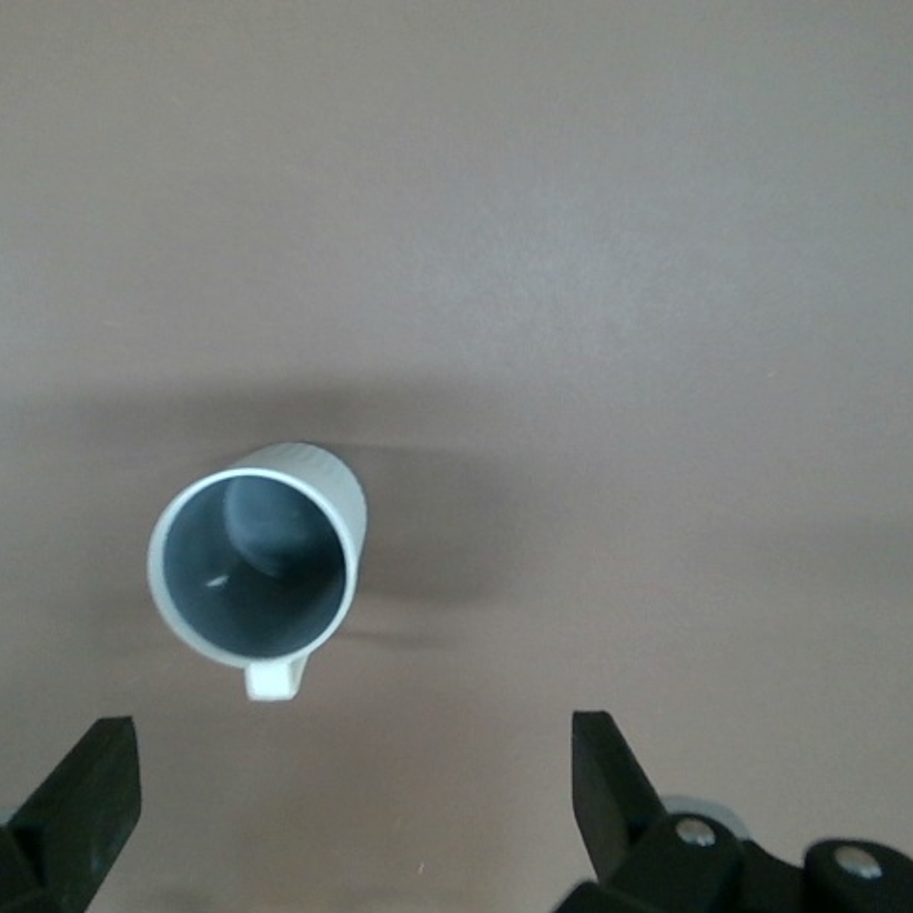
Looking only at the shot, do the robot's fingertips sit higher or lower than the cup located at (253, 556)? lower
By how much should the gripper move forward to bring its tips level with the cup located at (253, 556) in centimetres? 22.9
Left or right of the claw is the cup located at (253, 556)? left
